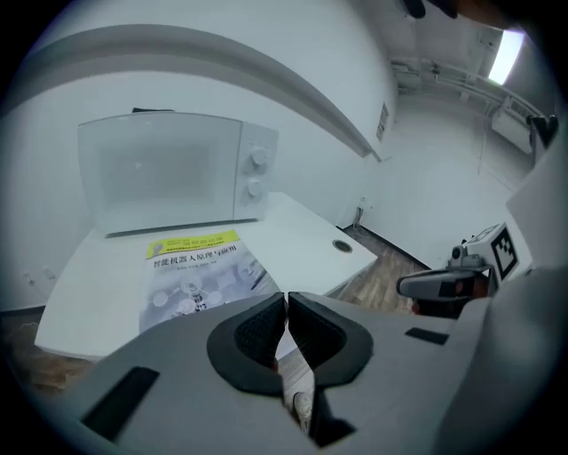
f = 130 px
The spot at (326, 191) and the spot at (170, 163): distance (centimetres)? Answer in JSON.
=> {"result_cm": 157.3}
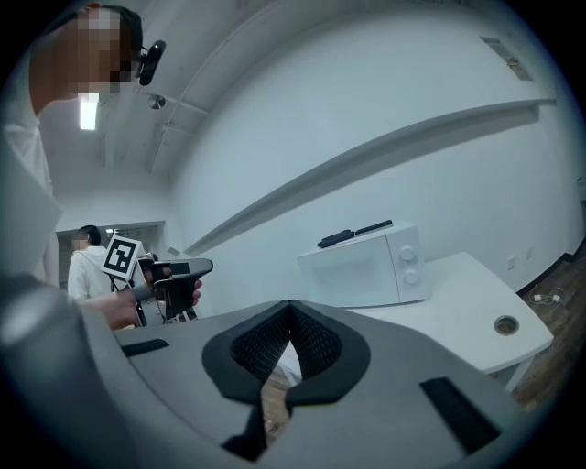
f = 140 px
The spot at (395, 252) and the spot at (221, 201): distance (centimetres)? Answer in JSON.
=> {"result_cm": 145.8}
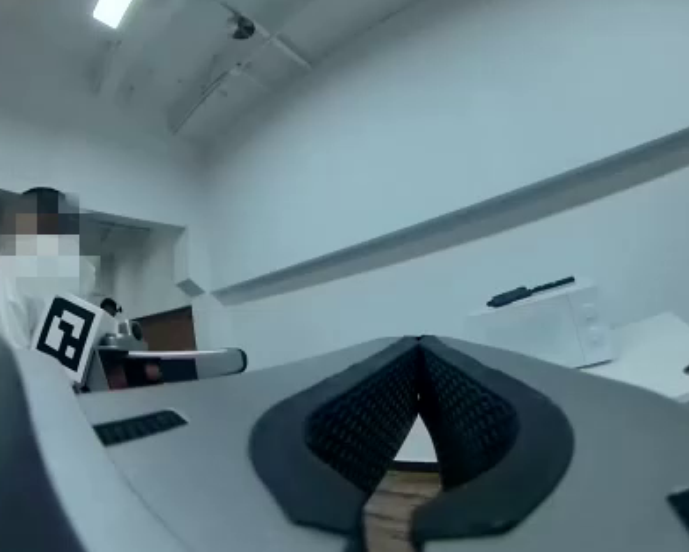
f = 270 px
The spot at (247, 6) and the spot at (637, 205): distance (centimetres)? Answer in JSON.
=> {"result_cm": 282.0}
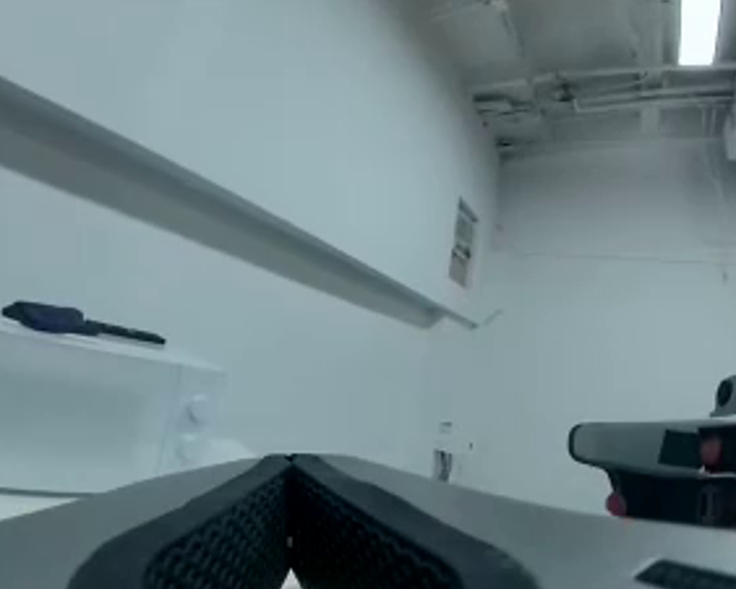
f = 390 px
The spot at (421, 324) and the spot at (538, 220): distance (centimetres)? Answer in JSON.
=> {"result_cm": 144.4}
